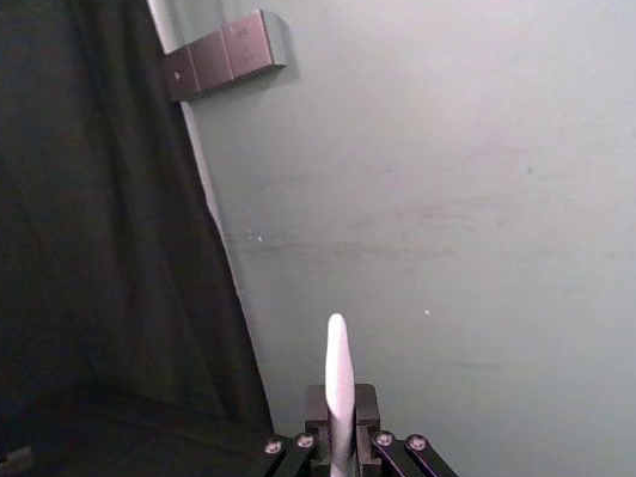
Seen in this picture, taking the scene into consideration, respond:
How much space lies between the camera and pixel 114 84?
0.858 m

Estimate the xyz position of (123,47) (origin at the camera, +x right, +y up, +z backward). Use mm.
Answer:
(-364, 359, -858)

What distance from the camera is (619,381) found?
64.2 cm

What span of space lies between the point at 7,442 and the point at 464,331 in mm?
724

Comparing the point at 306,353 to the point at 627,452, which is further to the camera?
the point at 306,353

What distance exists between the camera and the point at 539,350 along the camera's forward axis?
689 millimetres

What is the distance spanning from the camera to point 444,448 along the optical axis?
835mm

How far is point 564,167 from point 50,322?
87.1 cm

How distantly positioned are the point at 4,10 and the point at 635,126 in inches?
37.11

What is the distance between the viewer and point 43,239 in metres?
0.821

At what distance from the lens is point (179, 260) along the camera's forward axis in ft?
3.107

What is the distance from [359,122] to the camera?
73.8 cm

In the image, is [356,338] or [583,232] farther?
[356,338]

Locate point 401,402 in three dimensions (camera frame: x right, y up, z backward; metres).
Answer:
(0.149, -0.294, -0.856)

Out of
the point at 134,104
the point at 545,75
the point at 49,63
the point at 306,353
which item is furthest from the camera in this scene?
the point at 306,353

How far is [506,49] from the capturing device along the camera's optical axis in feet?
1.955

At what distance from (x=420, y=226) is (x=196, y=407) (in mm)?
608

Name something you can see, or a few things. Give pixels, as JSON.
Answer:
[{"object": "spoon", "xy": [336, 396]}]
